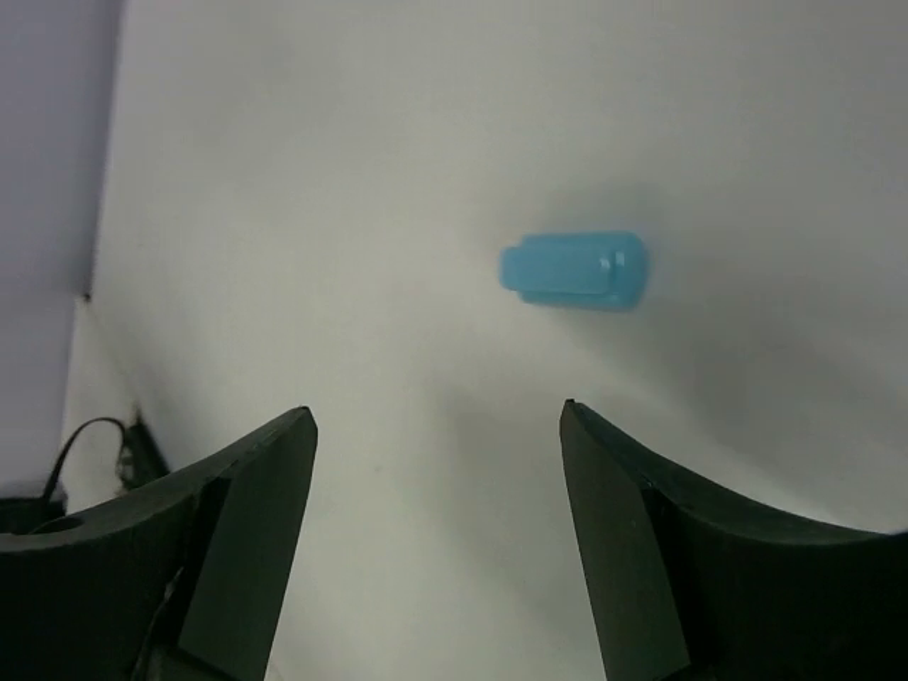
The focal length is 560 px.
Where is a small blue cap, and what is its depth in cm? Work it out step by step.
Location: (575, 271)
Opposite edges: (500, 270), (649, 270)
Size in pixels = 649 - 500 = 149 px
Real size ≈ 4.7 cm
Depth = focal length · real size / size in pixels = 560 · 4.7 / 149 = 17.7 cm
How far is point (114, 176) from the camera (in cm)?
49.9
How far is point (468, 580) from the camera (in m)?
0.231
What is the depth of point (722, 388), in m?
0.156
